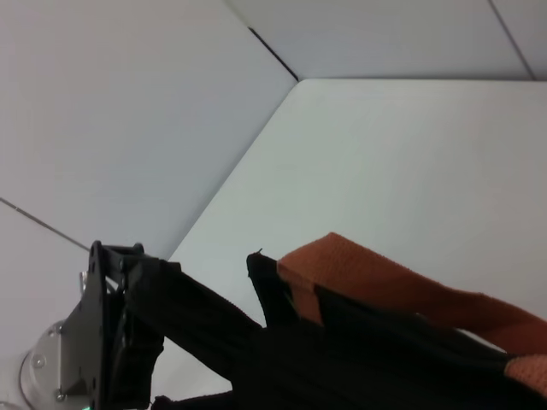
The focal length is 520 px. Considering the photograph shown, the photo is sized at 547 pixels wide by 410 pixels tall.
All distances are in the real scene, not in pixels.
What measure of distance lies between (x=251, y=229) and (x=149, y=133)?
220 mm

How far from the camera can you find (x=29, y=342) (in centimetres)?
73.6

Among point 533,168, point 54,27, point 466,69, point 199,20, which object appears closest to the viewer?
point 533,168

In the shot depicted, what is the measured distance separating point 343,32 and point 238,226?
285 millimetres

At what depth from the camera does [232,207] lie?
0.748m

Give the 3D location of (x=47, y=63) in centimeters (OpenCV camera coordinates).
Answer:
(-29.9, -18.4, 67.3)

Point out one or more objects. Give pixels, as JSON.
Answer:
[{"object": "handle", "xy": [385, 283]}]

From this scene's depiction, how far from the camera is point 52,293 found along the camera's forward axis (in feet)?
2.431

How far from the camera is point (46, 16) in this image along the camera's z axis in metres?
0.661

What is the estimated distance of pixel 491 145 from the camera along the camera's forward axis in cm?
49.0

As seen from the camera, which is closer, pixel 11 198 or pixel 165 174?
pixel 11 198

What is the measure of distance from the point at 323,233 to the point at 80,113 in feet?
1.239

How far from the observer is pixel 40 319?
740mm

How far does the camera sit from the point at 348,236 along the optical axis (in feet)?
1.795

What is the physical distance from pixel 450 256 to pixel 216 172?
460mm

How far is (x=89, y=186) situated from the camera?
73.4cm

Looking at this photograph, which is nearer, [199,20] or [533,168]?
[533,168]

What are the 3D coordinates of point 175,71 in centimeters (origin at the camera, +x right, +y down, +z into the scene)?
(-15.1, -19.7, 75.9)
